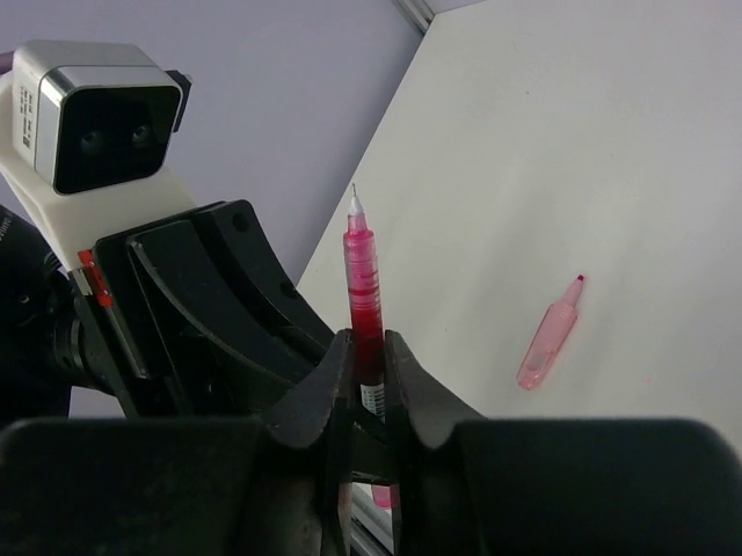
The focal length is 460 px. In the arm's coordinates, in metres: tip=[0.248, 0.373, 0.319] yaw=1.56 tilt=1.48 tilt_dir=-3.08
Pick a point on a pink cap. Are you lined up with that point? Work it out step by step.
Pink cap: pixel (547, 345)
Where the gripper would land if lowered vertically: (635, 473)
Gap right in the picture ≈ -0.037 m
Gap up in the picture ≈ 0.113 m
Picture right, in the arm's axes = (cos(yaw), sin(yaw)) = (cos(1.56), sin(1.56)) = (0.011, 1.000)
Picture up, in the arm's axes = (-sin(yaw), cos(yaw)) = (-1.000, 0.011)
Move = gap right · picture right + gap up · picture up = -0.037 · (0.011, 1.000) + 0.113 · (-1.000, 0.011) = (-0.113, -0.036) m
New position = tip + move = (0.248, 0.373) + (-0.113, -0.036) = (0.135, 0.337) m
Length of the move = √((-0.113)² + (-0.036)²) = 0.119 m
Lined up (within 0.02 m)? 0.119 ≥ 0.02, so no
